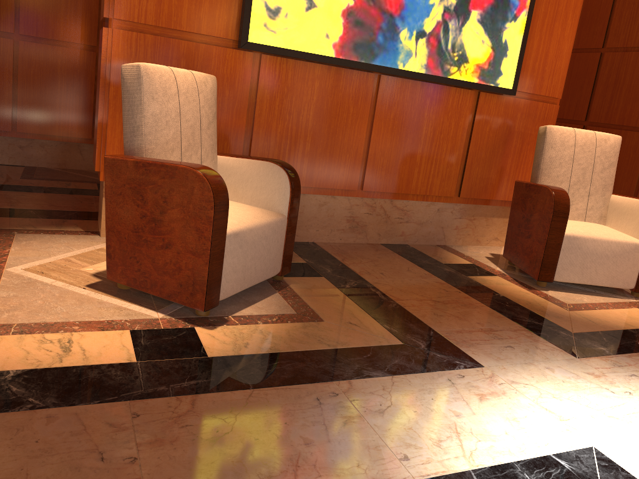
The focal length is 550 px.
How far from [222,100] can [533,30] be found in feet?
7.49

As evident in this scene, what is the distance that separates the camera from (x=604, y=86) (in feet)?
19.7

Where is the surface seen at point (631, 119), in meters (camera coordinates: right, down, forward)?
(3.23, -1.01, 5.72)

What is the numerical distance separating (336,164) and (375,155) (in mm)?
287

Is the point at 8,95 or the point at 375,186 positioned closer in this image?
the point at 375,186

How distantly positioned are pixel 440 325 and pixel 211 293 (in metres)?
1.05

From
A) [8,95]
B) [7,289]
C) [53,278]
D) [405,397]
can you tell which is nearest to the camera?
[405,397]

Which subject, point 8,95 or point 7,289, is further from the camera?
point 8,95

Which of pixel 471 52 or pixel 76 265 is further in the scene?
pixel 471 52

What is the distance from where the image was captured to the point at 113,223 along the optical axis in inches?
90.6

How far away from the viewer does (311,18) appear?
124 inches

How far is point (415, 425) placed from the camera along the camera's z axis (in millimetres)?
1672

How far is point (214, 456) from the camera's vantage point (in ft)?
4.60

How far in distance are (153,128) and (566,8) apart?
3156 mm

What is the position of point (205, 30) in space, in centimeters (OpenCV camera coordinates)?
(-62, -102, 301)

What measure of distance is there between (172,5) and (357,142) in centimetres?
136

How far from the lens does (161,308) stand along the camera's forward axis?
2256 mm

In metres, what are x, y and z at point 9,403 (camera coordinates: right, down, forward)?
(-0.84, 0.51, 1.50)

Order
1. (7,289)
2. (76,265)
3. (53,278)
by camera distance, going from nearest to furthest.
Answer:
(7,289) < (53,278) < (76,265)

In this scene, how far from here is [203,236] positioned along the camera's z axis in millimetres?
2114

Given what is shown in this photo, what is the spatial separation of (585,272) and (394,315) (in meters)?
1.47

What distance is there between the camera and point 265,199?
8.83 feet

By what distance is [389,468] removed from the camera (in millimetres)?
1456
